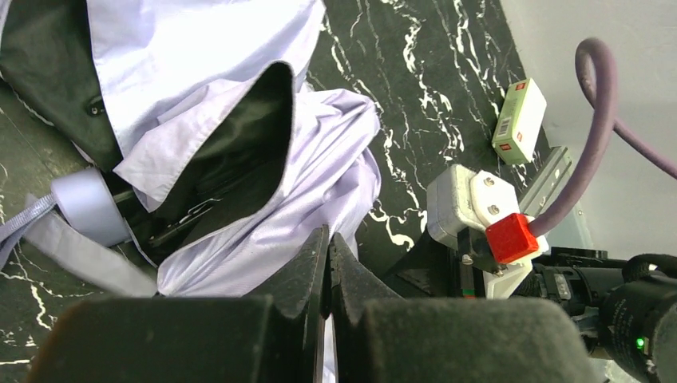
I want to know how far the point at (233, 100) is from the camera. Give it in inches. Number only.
6.2
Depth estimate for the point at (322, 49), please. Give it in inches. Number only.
12.8
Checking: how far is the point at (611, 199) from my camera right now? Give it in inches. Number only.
24.0
